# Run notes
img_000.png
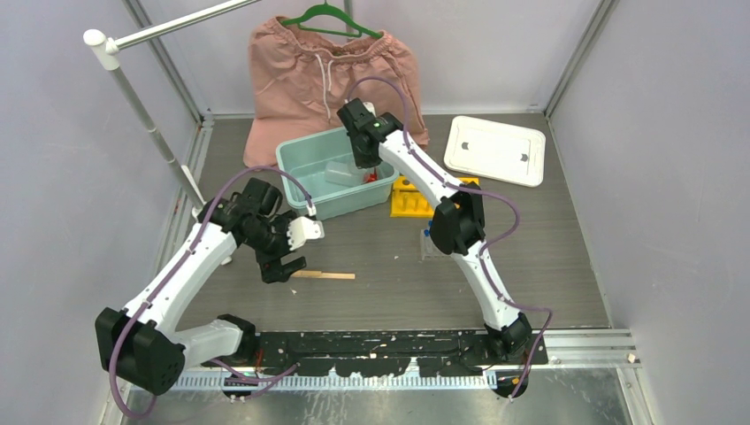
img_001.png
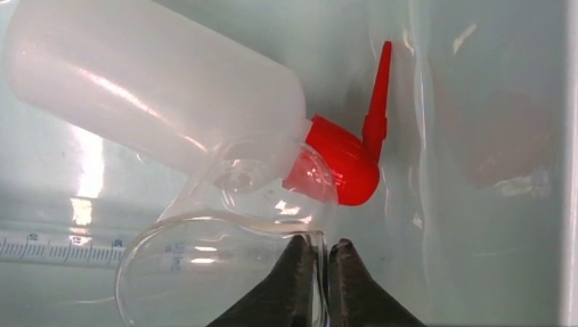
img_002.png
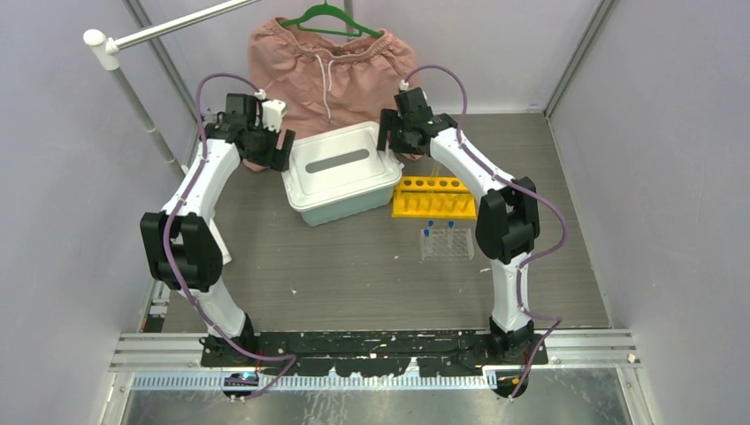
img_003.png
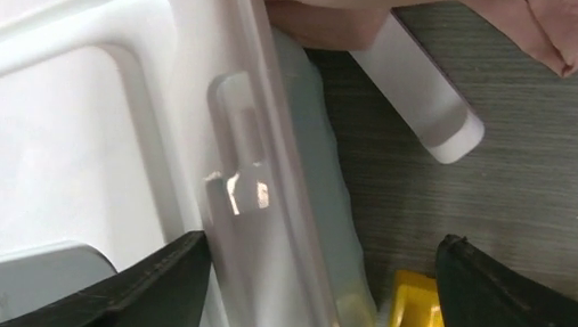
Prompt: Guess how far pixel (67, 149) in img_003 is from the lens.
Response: 0.153m.

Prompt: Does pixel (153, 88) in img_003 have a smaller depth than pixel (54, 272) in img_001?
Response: Yes.

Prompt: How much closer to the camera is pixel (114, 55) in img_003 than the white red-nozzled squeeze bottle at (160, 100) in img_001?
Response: 0.041m.

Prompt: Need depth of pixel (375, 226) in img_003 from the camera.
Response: 0.282m.

